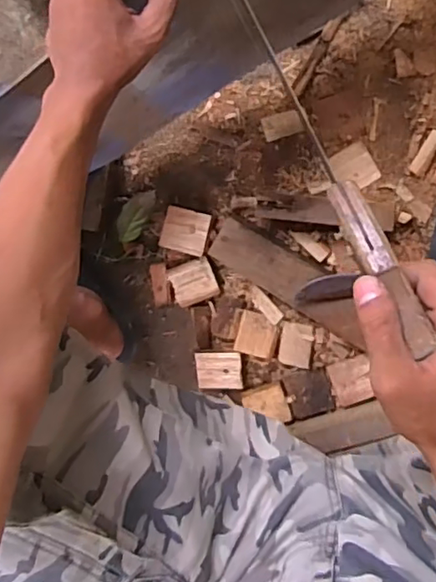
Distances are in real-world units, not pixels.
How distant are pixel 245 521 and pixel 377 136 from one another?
1.706 feet

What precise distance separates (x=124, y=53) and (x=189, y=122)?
1.191 ft

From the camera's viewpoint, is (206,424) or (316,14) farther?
(316,14)

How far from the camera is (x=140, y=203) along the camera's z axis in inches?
32.07

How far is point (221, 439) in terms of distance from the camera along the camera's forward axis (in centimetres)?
52.6

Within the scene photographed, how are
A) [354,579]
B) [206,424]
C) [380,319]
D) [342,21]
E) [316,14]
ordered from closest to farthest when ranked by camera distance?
[380,319], [354,579], [206,424], [316,14], [342,21]

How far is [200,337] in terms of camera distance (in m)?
0.862

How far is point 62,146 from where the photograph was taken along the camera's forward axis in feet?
1.290

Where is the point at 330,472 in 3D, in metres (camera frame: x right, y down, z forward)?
(0.094, 0.151, 0.488)

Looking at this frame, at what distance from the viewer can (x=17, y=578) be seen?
39.1cm

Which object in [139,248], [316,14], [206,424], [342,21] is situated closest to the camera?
[206,424]

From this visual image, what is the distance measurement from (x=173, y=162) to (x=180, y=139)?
3.4cm

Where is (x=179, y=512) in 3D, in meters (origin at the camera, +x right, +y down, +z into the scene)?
(-0.028, 0.162, 0.439)

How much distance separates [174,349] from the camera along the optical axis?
34.82 inches

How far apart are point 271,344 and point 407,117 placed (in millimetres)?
361

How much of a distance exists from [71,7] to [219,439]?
14.81 inches

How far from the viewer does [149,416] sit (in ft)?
1.610

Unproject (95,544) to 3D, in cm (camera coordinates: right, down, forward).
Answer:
(-8.1, 16.8, 40.0)

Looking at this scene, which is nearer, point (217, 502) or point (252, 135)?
point (217, 502)

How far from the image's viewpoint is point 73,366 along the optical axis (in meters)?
0.428

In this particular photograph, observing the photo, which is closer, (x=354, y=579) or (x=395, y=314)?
(x=395, y=314)

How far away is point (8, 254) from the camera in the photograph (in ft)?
1.121

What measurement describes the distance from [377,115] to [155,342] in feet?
1.508
